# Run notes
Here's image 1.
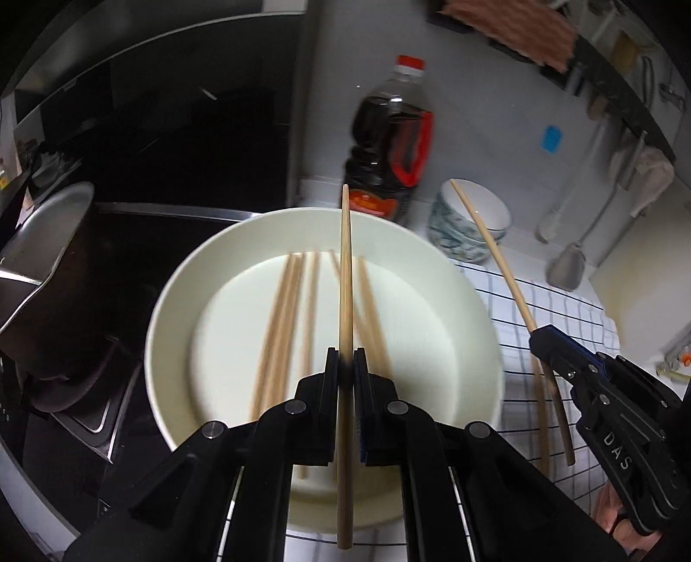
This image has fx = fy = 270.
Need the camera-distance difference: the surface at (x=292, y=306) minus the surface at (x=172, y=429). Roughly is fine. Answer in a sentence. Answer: The depth gap between the surface at (x=172, y=429) and the farther surface at (x=292, y=306) is 13 centimeters.
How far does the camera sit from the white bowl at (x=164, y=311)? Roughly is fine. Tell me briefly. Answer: The depth of the white bowl at (x=164, y=311) is 17 centimeters.
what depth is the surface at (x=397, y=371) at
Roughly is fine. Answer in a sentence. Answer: The surface at (x=397, y=371) appears at a camera distance of 23 centimeters.
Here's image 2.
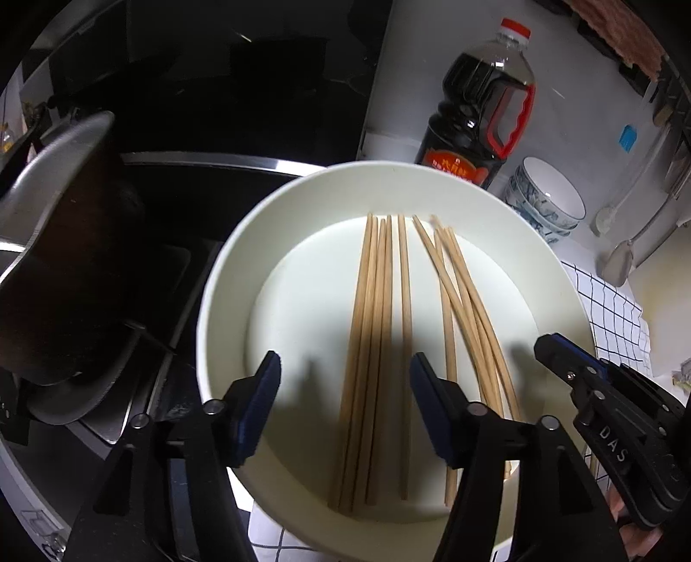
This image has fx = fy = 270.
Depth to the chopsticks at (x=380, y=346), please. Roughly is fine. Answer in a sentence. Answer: The chopsticks at (x=380, y=346) lie at roughly 18 centimeters from the camera.
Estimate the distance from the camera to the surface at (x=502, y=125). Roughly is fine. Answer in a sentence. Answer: The camera sees the surface at (x=502, y=125) at a depth of 27 centimeters.
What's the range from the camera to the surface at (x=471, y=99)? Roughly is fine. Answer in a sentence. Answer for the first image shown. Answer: The estimated depth of the surface at (x=471, y=99) from the camera is 27 centimeters.
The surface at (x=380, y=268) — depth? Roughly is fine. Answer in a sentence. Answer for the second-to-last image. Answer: Measured from the camera, the surface at (x=380, y=268) is 31 centimeters away.
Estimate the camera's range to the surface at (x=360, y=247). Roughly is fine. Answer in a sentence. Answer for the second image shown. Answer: From the lens, the surface at (x=360, y=247) is about 22 centimeters away.
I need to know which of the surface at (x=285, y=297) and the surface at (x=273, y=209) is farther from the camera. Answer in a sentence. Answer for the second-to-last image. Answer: Of the surface at (x=285, y=297) and the surface at (x=273, y=209), the more distant from the viewpoint is the surface at (x=273, y=209).
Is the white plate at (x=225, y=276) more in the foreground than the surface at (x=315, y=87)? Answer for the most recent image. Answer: Yes
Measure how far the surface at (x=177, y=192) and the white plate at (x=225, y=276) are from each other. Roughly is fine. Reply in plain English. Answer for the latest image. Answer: Straight-line distance, the surface at (x=177, y=192) to the white plate at (x=225, y=276): 22 centimeters.
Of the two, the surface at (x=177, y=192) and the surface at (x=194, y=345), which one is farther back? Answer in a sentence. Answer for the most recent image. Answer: Comparing how far the surface at (x=177, y=192) and the surface at (x=194, y=345) are from the camera, the farther is the surface at (x=177, y=192).
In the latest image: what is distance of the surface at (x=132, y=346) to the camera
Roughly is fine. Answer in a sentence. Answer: The surface at (x=132, y=346) has a depth from the camera of 13 centimeters.
